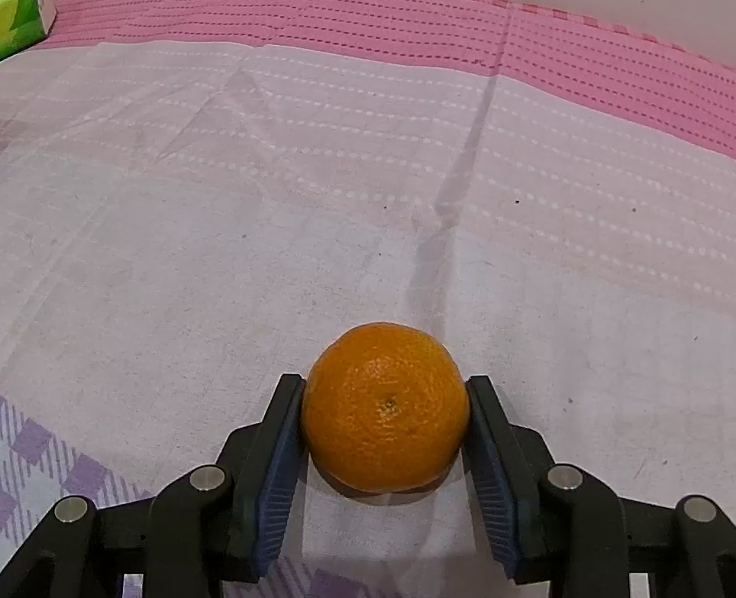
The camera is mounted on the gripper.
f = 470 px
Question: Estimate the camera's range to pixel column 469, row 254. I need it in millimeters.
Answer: 159 mm

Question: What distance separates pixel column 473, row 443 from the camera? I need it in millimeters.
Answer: 101 mm

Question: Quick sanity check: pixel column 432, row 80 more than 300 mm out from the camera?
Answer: no

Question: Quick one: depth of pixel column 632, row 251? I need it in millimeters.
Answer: 161 mm

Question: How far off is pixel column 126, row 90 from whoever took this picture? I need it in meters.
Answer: 0.237 m

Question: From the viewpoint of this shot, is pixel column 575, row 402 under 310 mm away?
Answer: yes

